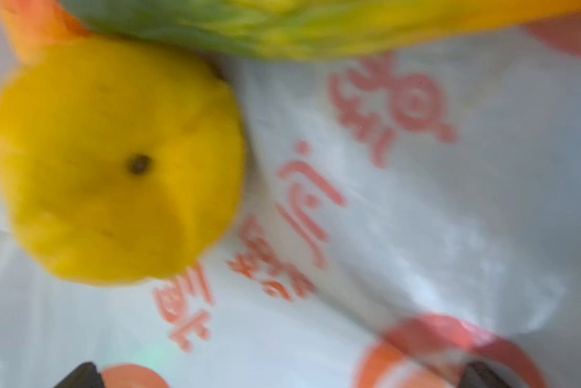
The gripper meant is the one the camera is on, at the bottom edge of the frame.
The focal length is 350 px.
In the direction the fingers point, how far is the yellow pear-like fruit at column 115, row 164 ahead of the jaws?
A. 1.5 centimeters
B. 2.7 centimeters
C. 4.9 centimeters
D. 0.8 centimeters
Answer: B
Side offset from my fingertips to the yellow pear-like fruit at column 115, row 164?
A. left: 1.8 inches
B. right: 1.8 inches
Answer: A
